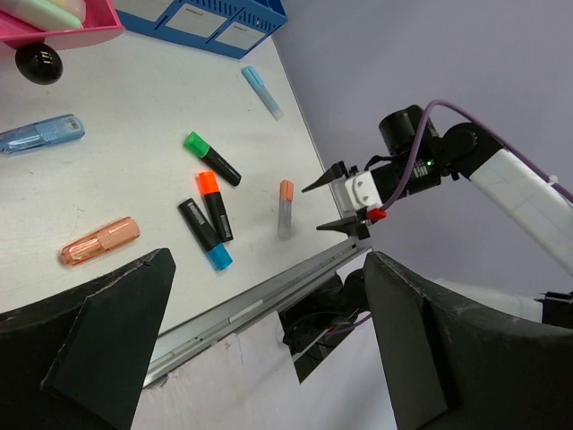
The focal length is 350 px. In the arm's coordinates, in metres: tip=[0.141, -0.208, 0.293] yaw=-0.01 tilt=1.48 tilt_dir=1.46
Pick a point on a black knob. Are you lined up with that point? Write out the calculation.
Black knob: pixel (38, 62)
Going straight down, the gripper lands at: (31, 342)
Gap right in the picture ≈ -0.096 m
Gap up in the picture ≈ 0.173 m
Picture right, in the arm's axes = (cos(yaw), sin(yaw)) = (cos(-0.01), sin(-0.01)) = (1.000, -0.010)
Picture up, in the arm's axes = (-sin(yaw), cos(yaw)) = (0.010, 1.000)
Move = gap right × picture right + gap up × picture up = -0.096 × (1.000, -0.010) + 0.173 × (0.010, 1.000) = (-0.094, 0.174) m
Target = tip + move = (0.141, -0.208) + (-0.094, 0.174) = (0.047, -0.034) m
Distance to move = √((-0.094)² + 0.174²) = 0.198 m
Lined up (within 0.02 m)? 0.198 ≥ 0.02, so no
